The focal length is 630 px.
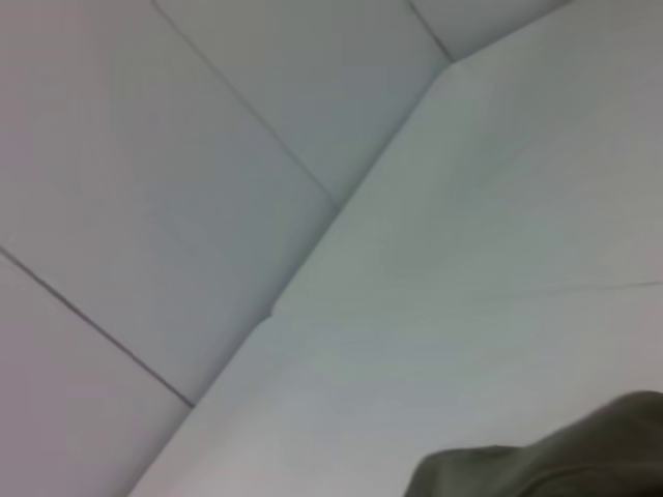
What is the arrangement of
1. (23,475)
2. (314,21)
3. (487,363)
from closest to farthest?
(487,363), (23,475), (314,21)

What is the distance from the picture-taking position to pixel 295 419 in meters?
0.622

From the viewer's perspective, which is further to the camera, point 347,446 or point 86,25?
point 86,25

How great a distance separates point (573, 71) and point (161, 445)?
0.700m

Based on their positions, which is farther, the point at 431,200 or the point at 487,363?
the point at 431,200

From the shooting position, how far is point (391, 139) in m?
1.095

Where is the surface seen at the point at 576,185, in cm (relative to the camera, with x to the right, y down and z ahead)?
(21.9, -6.0, 57.9)

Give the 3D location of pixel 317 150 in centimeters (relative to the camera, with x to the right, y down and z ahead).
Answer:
(-3.2, -16.3, 100.9)

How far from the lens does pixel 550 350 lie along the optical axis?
447 mm

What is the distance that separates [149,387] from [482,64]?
713 mm

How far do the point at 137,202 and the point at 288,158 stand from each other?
0.821 feet

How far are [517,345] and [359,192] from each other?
0.554 metres

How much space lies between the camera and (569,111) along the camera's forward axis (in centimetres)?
69.7

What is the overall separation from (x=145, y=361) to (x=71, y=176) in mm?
254

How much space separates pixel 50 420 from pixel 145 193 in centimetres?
30.5

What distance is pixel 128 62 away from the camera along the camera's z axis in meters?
0.837

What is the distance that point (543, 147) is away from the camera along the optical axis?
677 mm

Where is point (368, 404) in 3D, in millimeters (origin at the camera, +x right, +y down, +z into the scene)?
(27, 135, 554)

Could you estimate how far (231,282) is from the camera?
2.965ft

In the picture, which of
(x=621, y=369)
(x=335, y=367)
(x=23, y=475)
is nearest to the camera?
(x=621, y=369)

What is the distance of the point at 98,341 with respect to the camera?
794 mm

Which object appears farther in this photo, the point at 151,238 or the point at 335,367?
the point at 151,238

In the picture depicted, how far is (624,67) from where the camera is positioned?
683mm
